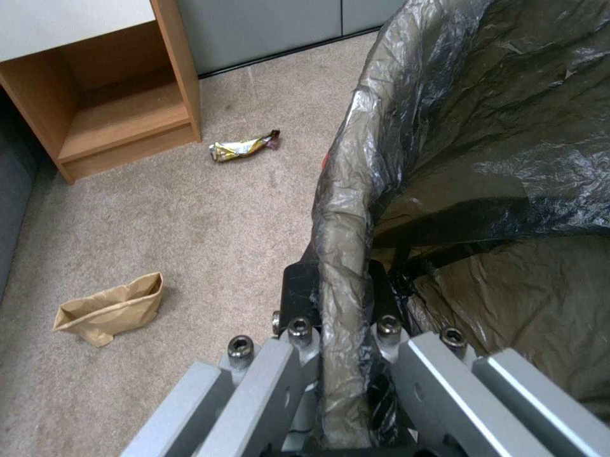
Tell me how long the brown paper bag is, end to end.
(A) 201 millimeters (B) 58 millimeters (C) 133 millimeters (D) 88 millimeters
(A) 201 millimeters

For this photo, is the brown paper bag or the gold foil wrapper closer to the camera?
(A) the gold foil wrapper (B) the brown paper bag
(B) the brown paper bag

